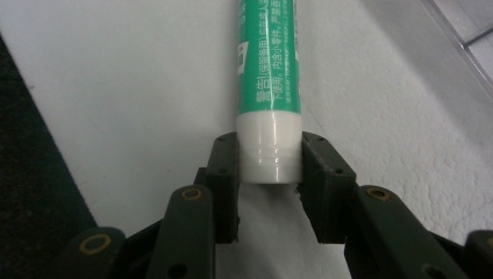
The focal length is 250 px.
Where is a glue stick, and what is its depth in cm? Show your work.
Pixel: (269, 116)
Opposite edges: (240, 91), (297, 91)
Size in the image = 297 − 240 = 57 px
Physical size ≈ 1.8 cm
Depth = focal length × physical size ÷ size in the image = 250 × 1.8 ÷ 57 = 7.9 cm
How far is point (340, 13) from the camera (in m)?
0.123
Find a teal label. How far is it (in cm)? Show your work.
Pixel: (268, 54)
Opposite edges: (238, 57), (296, 55)
Size in the image = √((296 − 238)² + (57 − 55)²) = 58 px
Physical size ≈ 1.9 cm
Depth = focal length × physical size ÷ size in the image = 250 × 1.9 ÷ 58 = 8.2 cm
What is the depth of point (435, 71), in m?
0.120
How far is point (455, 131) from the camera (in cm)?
11.6
